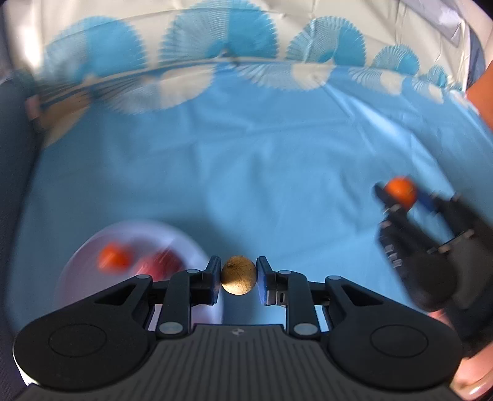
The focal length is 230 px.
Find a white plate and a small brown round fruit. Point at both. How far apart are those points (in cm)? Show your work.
White plate: at (92, 244), depth ≈ 23.1 cm
Small brown round fruit: at (239, 275), depth ≈ 13.0 cm
Difference across the image ≈ 17.5 cm
Depth difference = 23.1 − 13.0 = 10.1 cm
Total distance = √(difference across the image² + depth difference²) = √(17.5² + 10.1²) = 20.2 cm
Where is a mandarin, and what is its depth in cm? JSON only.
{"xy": [400, 189], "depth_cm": 19.9}
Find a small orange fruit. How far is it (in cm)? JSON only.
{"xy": [113, 257], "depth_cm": 22.1}
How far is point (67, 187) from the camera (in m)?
0.294
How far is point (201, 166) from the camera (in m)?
0.326
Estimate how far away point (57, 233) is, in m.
0.253
